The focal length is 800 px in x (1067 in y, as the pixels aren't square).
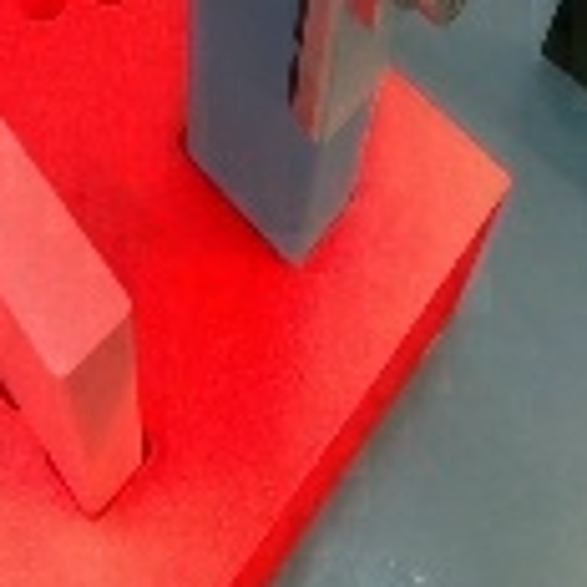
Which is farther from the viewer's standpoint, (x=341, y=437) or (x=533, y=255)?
(x=533, y=255)

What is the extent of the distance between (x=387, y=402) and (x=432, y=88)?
99mm

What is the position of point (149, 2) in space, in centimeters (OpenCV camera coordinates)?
(-4.1, -6.2, 21.9)

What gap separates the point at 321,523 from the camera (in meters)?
0.22

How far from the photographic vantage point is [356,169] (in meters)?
0.19

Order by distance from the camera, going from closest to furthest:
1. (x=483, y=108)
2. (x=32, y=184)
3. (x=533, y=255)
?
(x=32, y=184) < (x=533, y=255) < (x=483, y=108)

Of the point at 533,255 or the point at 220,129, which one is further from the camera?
the point at 533,255

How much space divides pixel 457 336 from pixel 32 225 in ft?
0.50

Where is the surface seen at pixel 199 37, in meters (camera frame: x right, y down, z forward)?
(-0.020, -0.042, 0.168)

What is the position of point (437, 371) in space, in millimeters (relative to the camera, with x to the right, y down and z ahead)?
(42, 17, 244)

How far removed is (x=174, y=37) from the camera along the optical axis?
0.705 feet

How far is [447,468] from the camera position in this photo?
0.23 meters

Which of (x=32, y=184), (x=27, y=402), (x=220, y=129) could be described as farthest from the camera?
(x=220, y=129)

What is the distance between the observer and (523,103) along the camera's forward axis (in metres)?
0.29

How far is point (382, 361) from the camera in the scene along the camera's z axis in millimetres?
187

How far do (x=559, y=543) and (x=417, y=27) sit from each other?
0.466 feet

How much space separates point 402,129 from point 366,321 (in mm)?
45

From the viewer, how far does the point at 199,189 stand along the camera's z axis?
197mm

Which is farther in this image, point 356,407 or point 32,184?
point 356,407

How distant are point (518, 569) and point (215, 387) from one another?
97mm

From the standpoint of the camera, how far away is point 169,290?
186 millimetres

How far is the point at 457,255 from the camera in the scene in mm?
200

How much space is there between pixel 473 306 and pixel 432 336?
0.02m
